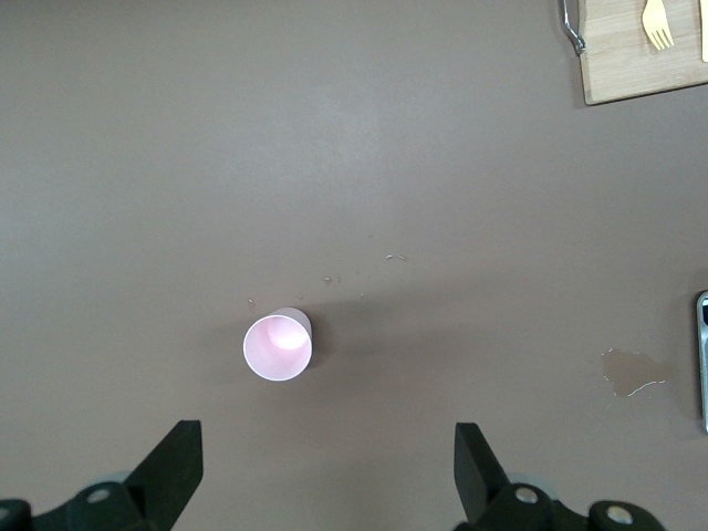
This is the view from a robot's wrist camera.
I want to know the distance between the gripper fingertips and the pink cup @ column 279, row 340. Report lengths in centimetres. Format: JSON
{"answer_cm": 40.2}
